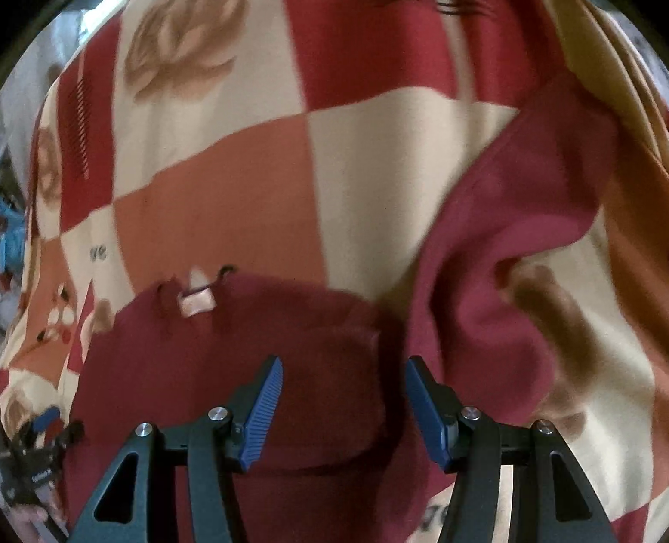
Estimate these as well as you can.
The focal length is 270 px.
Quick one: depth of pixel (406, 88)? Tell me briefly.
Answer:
Pixel (406, 88) has a depth from the camera of 14.1 cm.
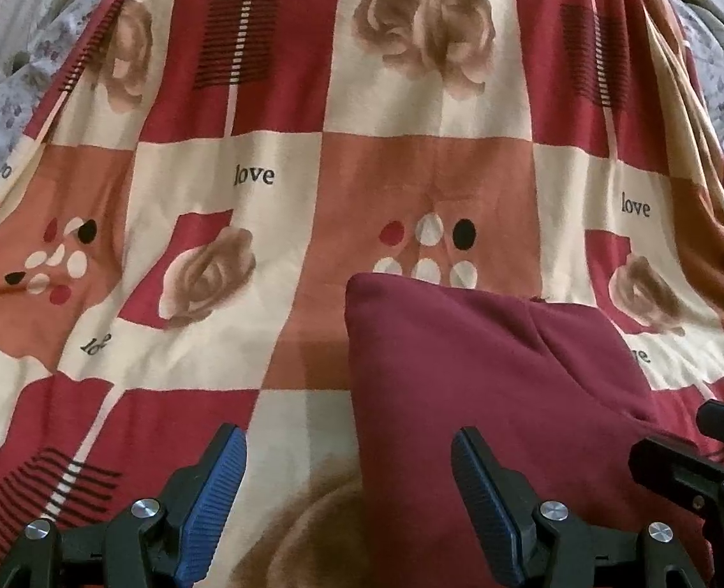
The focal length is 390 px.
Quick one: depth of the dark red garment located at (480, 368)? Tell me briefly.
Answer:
The dark red garment located at (480, 368) has a depth from the camera of 20.7 cm.
